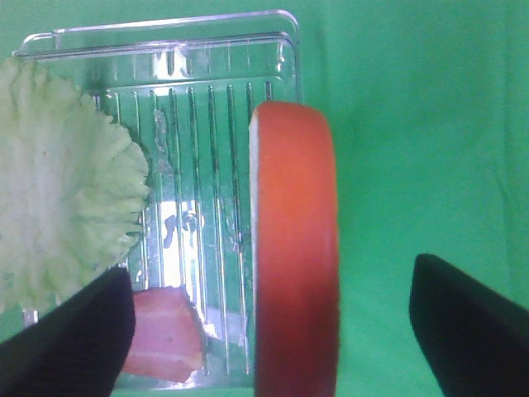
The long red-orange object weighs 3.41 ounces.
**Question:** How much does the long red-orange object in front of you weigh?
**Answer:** The long red-orange object weighs 3.41 ounces.

**Question:** Sideways, where's the lettuce leaf at column 58, row 174 compared to the fingertips? Use a full sentence.
**Answer:** The TCP must translate sideways to align with the lettuce leaf at column 58, row 174, by 10.0 cm left.

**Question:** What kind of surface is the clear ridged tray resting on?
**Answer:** A green, cloth-like surface

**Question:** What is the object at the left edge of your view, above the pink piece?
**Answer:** It is a pale green, frilly leaf that looks like lettuce.

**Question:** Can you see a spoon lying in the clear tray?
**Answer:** No, there is no spoon in the tray.

